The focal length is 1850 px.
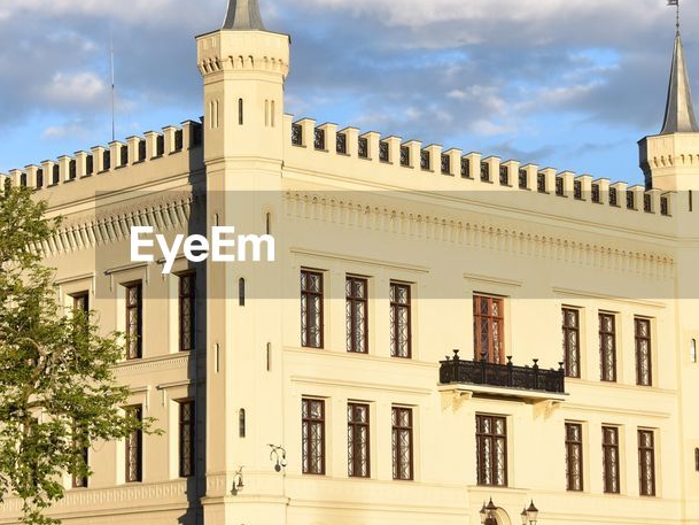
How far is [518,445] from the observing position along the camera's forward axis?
58197 millimetres

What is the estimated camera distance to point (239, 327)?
2019 inches

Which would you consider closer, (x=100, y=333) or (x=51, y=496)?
(x=51, y=496)

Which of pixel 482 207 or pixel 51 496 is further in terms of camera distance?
pixel 482 207

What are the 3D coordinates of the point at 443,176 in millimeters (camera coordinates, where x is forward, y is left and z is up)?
(57696, -2926, 2677)

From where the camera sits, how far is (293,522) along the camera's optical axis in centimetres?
5215

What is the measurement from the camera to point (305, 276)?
53.9 m

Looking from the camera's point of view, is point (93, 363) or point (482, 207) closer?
point (93, 363)

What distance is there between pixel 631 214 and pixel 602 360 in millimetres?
5278

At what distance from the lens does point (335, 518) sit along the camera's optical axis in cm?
5333

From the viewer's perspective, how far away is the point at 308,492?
52.7 meters

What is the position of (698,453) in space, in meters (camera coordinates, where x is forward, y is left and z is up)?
(63.55, -11.90, -6.50)

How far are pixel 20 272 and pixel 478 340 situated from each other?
14.3m

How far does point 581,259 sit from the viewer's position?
6150 cm

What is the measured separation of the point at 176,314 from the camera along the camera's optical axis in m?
54.3

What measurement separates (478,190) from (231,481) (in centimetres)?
1351

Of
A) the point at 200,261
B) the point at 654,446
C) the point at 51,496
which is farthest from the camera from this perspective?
the point at 654,446

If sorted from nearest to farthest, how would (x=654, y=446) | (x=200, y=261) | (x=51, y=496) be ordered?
(x=51, y=496)
(x=200, y=261)
(x=654, y=446)

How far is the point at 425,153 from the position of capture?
57.5 meters

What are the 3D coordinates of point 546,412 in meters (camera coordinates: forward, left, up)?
(59.21, -6.28, -4.79)

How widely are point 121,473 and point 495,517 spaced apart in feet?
37.9

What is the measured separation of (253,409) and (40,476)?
8.11 metres

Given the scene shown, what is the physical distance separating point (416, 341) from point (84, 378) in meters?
11.3
